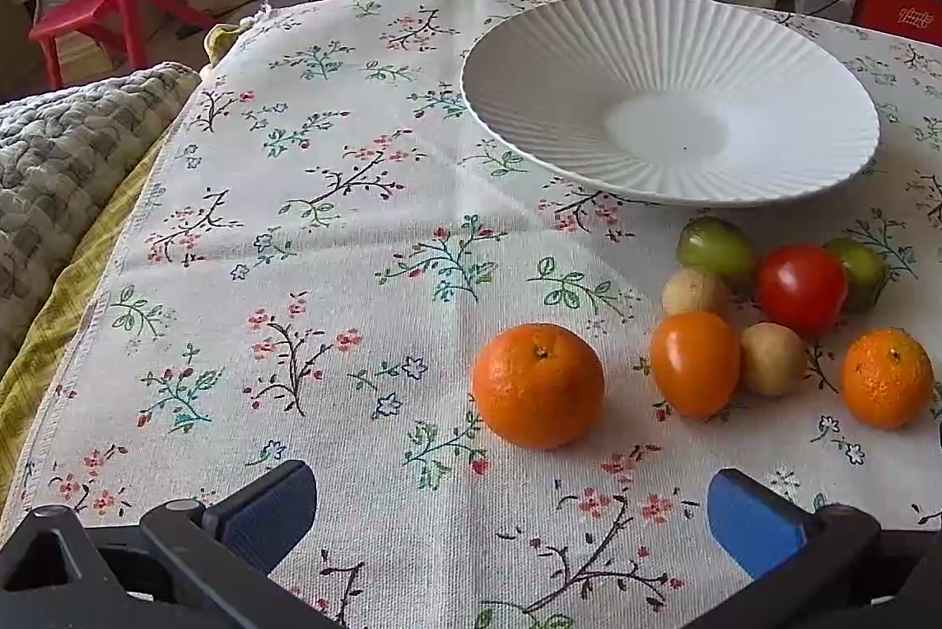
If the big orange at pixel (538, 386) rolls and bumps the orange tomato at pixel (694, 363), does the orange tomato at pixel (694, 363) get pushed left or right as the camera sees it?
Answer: right
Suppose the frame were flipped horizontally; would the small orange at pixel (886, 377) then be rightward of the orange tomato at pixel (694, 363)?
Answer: no
